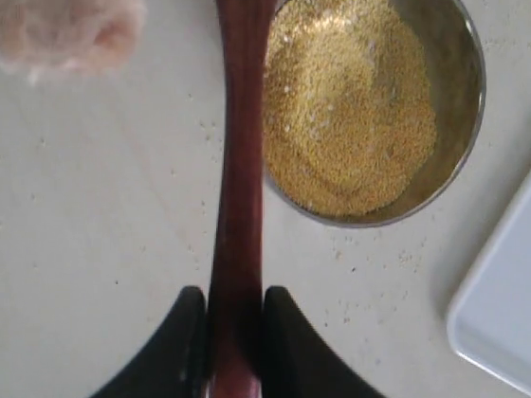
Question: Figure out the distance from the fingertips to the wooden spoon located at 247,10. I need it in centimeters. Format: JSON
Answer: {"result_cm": 7.5}

